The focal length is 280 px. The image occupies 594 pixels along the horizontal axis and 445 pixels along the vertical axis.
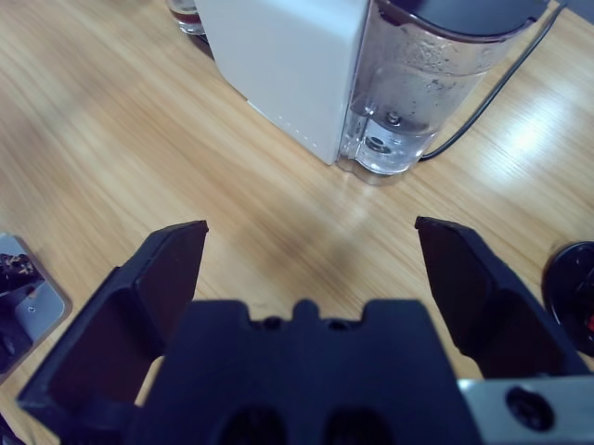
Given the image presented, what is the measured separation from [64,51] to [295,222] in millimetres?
374

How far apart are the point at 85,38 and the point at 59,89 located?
8.2 centimetres

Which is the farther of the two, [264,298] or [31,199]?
[31,199]

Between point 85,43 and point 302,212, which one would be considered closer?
point 302,212

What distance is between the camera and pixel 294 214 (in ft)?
0.912

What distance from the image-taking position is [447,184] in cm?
28.8

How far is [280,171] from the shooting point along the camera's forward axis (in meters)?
0.291

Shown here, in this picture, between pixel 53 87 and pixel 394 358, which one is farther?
pixel 53 87

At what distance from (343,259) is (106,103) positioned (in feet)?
1.055

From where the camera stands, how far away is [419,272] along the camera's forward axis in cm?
26.4

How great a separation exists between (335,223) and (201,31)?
0.275 metres

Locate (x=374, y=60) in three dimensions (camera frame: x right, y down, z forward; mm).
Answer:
(42, -105, 164)

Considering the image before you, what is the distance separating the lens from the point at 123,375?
72 millimetres

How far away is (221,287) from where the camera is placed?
0.258 meters

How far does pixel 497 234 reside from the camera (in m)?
0.274

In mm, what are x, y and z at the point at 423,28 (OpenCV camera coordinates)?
(57, -99, 130)

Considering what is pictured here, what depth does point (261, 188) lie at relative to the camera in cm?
28.5

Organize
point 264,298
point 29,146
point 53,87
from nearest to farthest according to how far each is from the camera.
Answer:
point 264,298 < point 29,146 < point 53,87

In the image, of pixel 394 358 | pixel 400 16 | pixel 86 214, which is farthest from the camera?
pixel 86 214

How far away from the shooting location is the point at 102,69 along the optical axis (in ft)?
1.071

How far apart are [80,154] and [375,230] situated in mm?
325

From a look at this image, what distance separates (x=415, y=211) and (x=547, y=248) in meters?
0.134

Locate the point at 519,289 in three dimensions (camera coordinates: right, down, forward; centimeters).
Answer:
(5.5, 1.4, 7.1)
